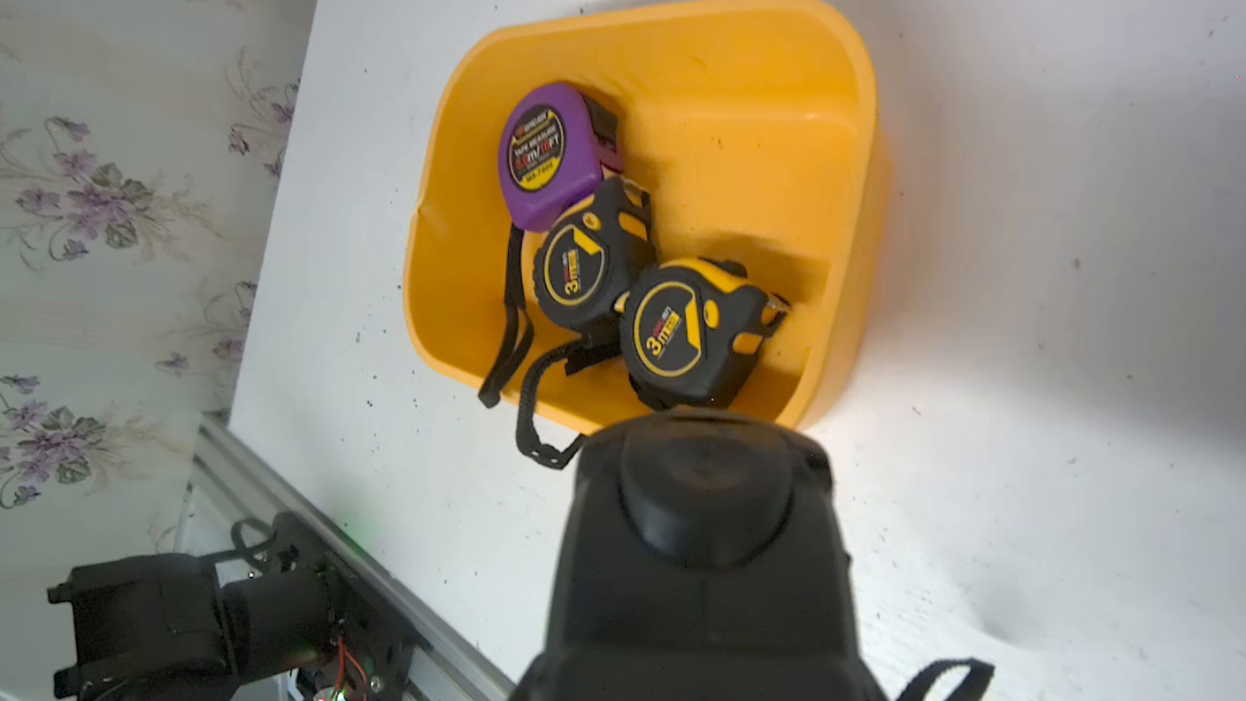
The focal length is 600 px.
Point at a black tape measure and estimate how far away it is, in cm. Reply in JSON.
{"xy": [698, 320], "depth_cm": 24.9}
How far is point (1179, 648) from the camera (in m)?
0.186
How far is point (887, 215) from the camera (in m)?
0.246
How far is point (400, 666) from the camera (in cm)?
38.4
